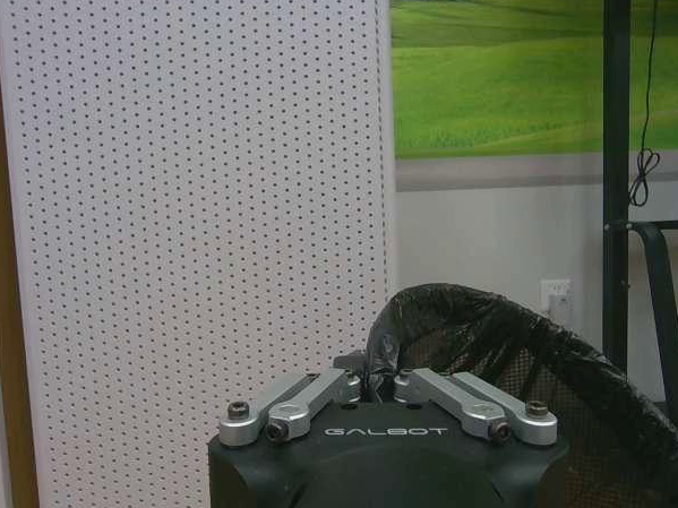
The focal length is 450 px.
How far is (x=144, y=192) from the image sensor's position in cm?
63.7

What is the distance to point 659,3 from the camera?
117.2cm

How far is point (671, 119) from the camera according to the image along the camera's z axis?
1192 mm

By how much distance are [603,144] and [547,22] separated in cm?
36.6

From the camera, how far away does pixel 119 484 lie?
65.7 centimetres

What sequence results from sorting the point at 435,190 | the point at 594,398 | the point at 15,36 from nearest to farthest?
the point at 594,398 < the point at 15,36 < the point at 435,190

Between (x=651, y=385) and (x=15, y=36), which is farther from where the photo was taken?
(x=651, y=385)

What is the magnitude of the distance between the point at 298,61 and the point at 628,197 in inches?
34.50

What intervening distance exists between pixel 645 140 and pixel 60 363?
1.44 m

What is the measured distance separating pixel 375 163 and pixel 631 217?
0.94 meters

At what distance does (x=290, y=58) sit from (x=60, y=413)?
2.003ft

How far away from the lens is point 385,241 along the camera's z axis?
65.8cm

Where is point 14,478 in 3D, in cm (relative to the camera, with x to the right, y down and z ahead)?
(-49.8, 34.4, 68.4)

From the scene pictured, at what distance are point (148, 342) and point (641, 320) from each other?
1265 mm

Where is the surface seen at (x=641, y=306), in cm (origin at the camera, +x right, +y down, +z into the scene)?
(84.8, 14.6, 121.9)

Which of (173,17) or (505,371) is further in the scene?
(173,17)

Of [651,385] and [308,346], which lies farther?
[651,385]

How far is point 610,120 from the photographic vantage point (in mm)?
1056

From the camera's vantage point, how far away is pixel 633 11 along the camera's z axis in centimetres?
117.1

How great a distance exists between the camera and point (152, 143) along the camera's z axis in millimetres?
634

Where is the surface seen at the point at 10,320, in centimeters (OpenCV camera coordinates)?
(-50.0, 10.2, 68.4)

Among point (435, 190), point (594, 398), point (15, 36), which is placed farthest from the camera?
point (435, 190)

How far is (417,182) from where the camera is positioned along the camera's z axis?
3.866 ft
